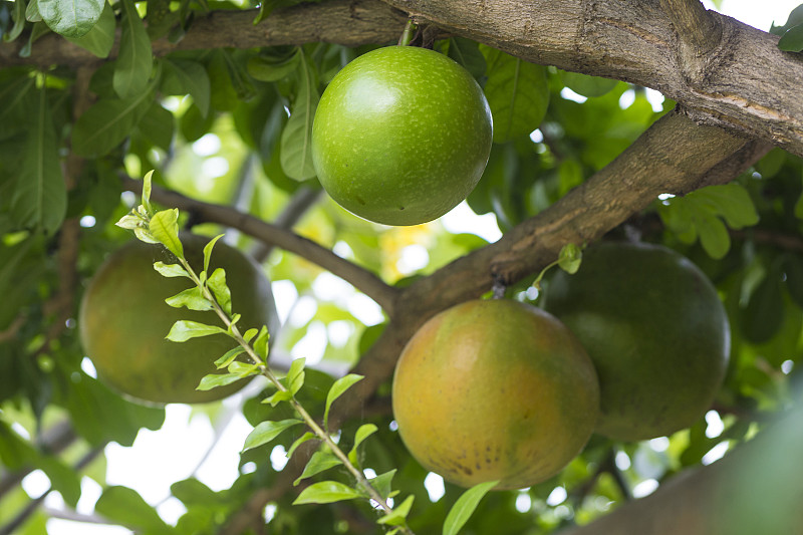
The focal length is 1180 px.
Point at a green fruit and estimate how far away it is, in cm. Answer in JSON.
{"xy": [495, 393], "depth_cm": 90.1}
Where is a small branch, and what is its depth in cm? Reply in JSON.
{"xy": [279, 241], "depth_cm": 123.4}
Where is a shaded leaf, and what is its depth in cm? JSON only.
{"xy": [268, 432], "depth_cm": 81.0}
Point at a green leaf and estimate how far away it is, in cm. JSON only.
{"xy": [40, 176], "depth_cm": 108.9}
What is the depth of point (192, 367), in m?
1.091
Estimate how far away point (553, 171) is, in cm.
134.3
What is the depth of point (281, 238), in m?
1.232
